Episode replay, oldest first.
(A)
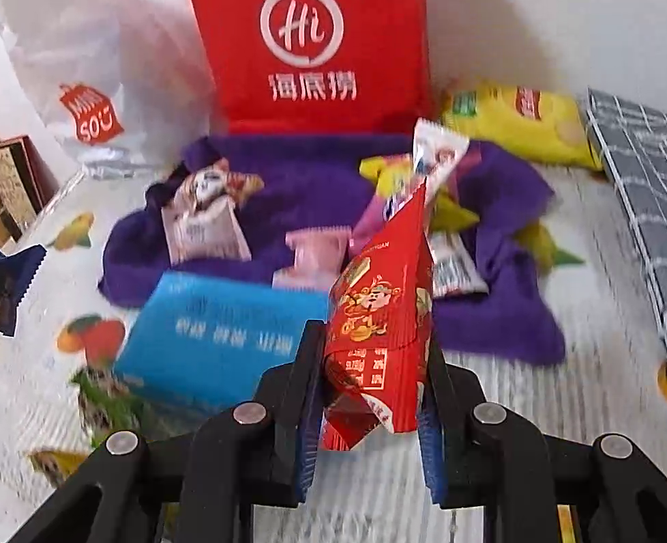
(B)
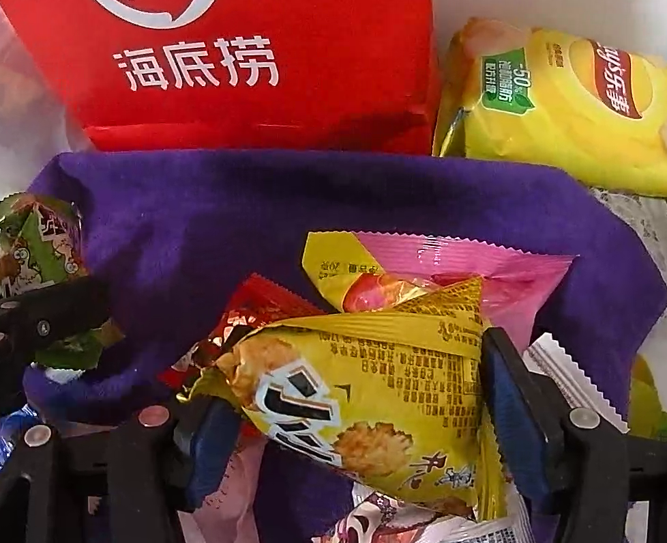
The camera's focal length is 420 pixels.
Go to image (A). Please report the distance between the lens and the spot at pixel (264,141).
~44.1 cm
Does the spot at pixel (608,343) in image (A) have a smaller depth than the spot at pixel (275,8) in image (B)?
nope
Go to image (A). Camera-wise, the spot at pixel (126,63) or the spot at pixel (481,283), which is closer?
the spot at pixel (481,283)
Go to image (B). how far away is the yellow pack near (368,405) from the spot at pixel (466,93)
~17.1 cm
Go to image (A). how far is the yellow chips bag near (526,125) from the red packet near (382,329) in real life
~38.0 cm
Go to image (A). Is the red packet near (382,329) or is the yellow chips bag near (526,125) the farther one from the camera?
the yellow chips bag
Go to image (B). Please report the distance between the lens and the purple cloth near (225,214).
~23.4 cm
